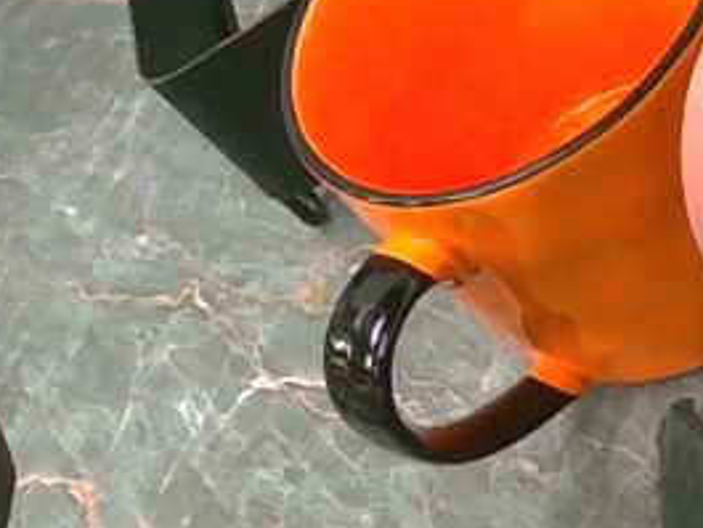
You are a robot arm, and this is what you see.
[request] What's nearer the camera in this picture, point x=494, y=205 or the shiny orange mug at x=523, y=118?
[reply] point x=494, y=205
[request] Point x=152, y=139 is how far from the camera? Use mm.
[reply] 391
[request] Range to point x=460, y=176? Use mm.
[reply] 254
